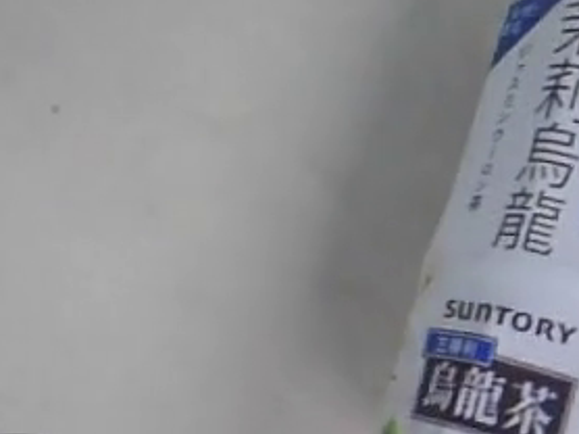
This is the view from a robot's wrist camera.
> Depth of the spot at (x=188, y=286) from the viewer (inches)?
11.2 in
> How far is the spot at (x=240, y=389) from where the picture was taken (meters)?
0.274 m
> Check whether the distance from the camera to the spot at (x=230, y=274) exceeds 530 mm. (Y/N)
N
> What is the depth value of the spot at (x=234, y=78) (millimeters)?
297 mm
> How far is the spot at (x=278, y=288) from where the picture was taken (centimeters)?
27.9 cm
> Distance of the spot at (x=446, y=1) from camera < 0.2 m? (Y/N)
N
